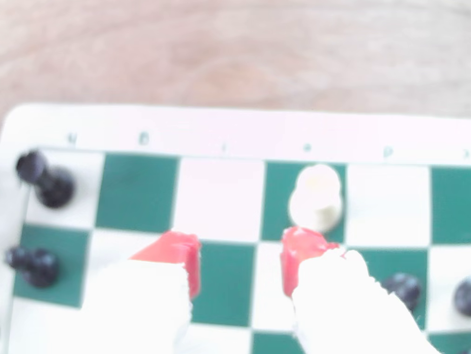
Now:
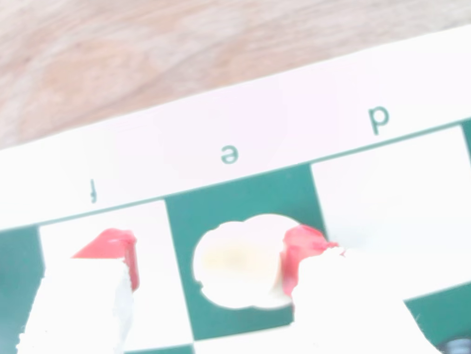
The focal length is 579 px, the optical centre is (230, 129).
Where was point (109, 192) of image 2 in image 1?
[234, 149]
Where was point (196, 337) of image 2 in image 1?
[262, 237]
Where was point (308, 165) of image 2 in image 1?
[346, 165]
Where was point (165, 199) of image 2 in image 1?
[265, 161]
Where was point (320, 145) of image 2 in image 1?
[355, 156]
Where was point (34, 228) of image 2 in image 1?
[178, 158]
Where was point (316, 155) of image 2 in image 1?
[351, 161]
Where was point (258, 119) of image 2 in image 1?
[326, 134]
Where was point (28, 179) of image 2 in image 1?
[182, 129]
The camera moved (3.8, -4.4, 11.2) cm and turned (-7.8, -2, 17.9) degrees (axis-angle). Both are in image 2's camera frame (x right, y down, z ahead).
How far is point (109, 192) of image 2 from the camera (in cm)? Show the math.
In image 1: (234, 149)
Lens distortion: small
Corrected for the turn = (234, 149) rotated by (7.8, 2, -17.9) degrees = (248, 66)
Shift in x = 248 - 109 = 139 px
Pixels from centre = 248 - 230 = 18 px
Depth = (focal length * move right - pixels from centre * move ahead) / shift = (579 * 3.8 - 18 * 11.2) / 139 = (2200.2 - 201.6) / 139 = 1998.6 / 139 = 14.4 cm
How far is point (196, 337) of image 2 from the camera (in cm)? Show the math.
In image 1: (262, 237)
Lens distortion: too large to triangulate
Depth by eye ≈ 13.1 cm
